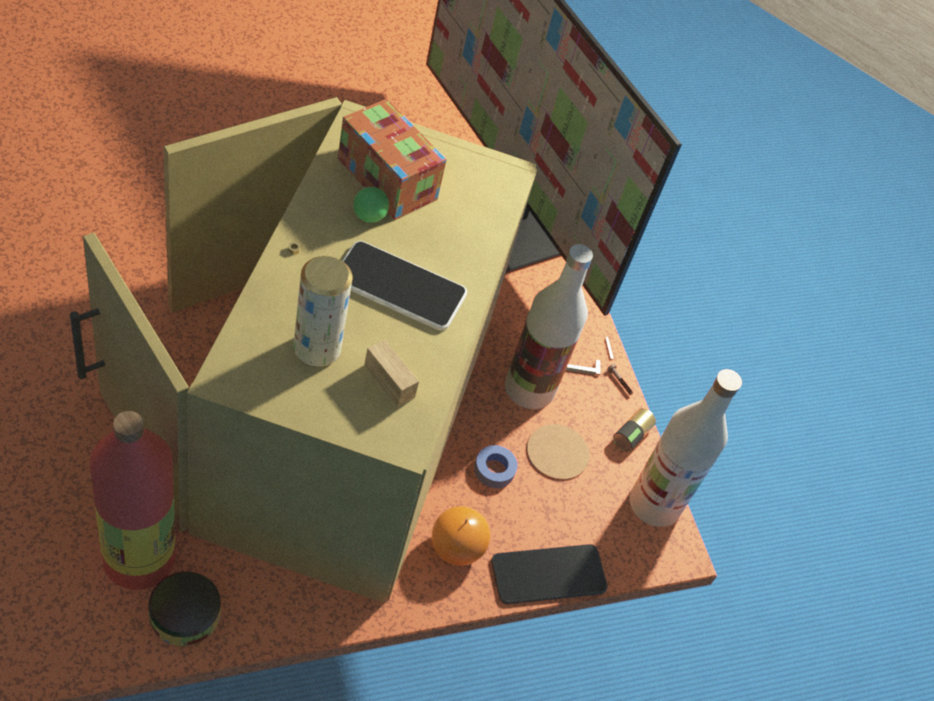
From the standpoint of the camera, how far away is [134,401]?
1518mm

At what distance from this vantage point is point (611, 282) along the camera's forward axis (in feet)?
5.78

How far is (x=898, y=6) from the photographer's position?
11.105 ft

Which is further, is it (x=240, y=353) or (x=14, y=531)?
(x=14, y=531)

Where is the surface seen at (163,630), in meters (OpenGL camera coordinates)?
(-0.357, -0.330, -1.468)

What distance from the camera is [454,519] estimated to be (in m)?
1.58

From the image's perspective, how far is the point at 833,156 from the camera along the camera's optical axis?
3.33 m

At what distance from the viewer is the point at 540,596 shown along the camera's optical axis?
1.61 m

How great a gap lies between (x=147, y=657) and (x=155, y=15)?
1157mm

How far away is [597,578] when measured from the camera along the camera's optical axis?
163.5cm

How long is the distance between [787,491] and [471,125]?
45.72 inches

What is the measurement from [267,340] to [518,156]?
0.65 metres

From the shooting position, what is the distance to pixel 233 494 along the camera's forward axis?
146.5cm

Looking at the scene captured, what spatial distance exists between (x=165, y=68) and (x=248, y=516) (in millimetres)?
908

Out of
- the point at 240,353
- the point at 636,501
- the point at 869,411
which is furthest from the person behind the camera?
the point at 869,411

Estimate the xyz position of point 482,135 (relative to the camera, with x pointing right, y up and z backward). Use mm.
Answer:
(24, 340, -1964)

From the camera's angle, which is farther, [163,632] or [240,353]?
[163,632]
